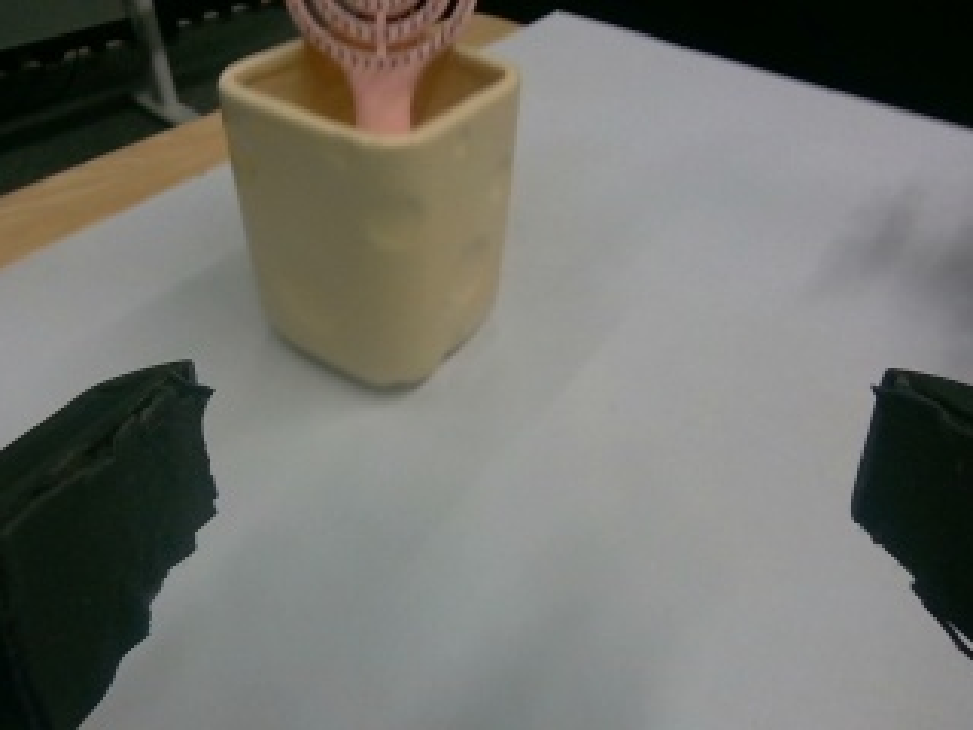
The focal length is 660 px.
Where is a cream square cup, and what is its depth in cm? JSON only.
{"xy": [375, 214], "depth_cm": 20.4}
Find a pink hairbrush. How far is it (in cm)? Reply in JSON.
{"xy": [378, 47], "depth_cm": 23.1}
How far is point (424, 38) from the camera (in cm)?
23.3
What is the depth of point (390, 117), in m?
0.24
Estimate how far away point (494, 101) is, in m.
0.22
